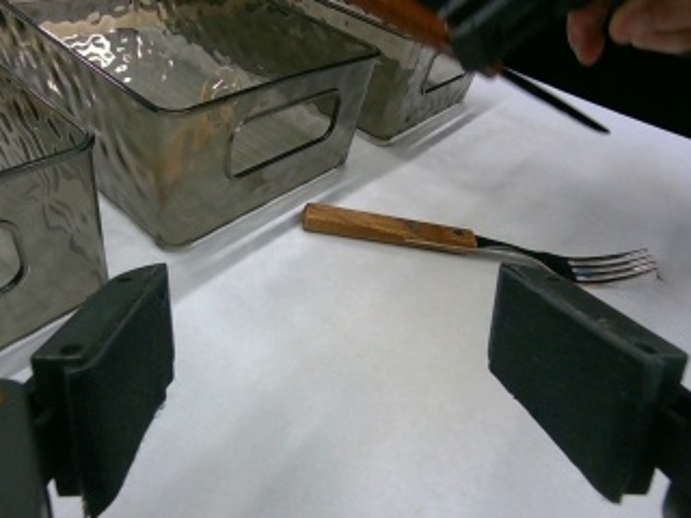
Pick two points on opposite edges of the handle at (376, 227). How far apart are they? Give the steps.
Physical size ≈ 9.8 cm
Opposite edges: (302, 215), (475, 244)
Size in the image = √((475 − 302)² + (244 − 215)²) = 175 px
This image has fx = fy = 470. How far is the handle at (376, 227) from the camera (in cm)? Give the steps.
Depth = focal length × physical size / size in the image = 470 × 9.8 / 175 = 26.3 cm
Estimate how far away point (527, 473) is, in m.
0.182
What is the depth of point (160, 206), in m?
0.216
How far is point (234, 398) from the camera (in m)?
0.184
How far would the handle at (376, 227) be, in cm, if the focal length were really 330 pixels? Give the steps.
Depth = focal length × physical size / size in the image = 330 × 9.8 / 175 = 18.5 cm
